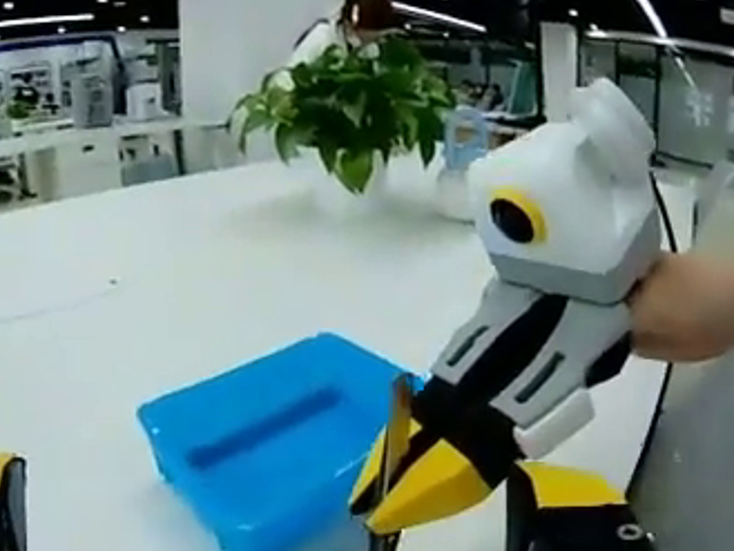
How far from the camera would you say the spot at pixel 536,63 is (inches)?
67.9in

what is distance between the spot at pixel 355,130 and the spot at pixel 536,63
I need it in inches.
54.6in

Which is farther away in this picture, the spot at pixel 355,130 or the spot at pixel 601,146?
the spot at pixel 355,130

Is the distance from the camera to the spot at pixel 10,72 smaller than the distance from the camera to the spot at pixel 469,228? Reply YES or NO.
NO

